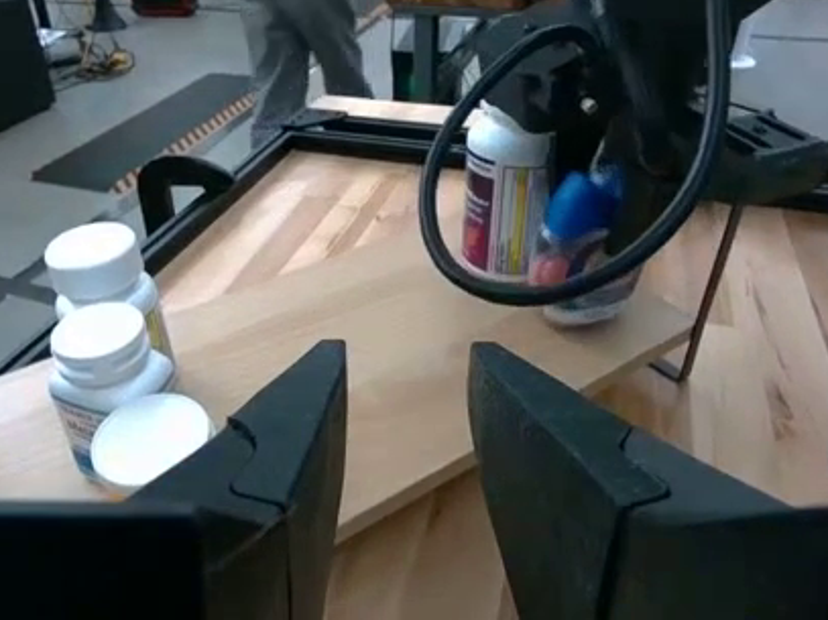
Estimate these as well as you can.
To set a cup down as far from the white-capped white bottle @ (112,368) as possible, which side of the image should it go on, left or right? right
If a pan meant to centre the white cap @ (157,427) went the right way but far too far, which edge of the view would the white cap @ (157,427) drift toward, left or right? right
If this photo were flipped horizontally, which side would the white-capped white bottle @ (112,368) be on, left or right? right
